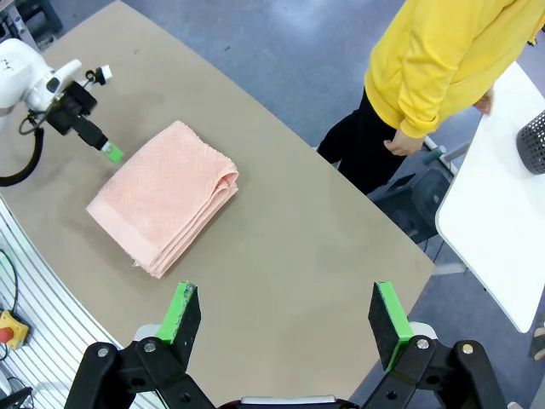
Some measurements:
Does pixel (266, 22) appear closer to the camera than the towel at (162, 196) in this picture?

no

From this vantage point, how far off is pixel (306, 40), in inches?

Measured from the camera, pixel (306, 40) is 74.4 inches away.

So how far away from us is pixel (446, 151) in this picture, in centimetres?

Relative to the camera, pixel (446, 151) sits at a depth of 190.2 centimetres.

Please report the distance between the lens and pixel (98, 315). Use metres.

The estimated depth of pixel (98, 315) from the camera is 0.529 metres.

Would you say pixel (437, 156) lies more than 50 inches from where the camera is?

yes

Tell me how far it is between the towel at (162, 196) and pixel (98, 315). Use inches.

The distance of the towel at (162, 196) from pixel (98, 315) is about 11.0 inches.

